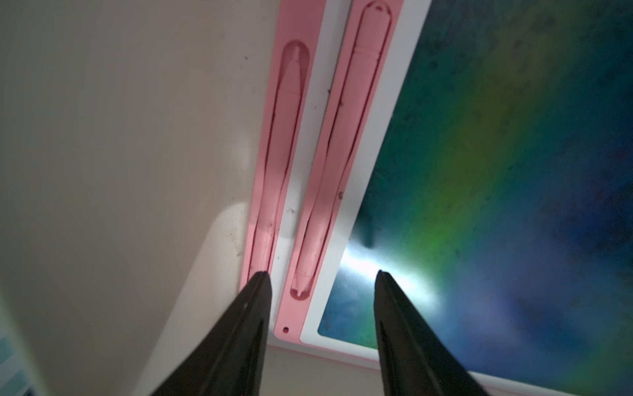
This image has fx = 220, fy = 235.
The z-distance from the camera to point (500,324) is 4.9 inches.
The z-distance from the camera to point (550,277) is 4.4 inches.
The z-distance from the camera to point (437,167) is 3.8 inches.
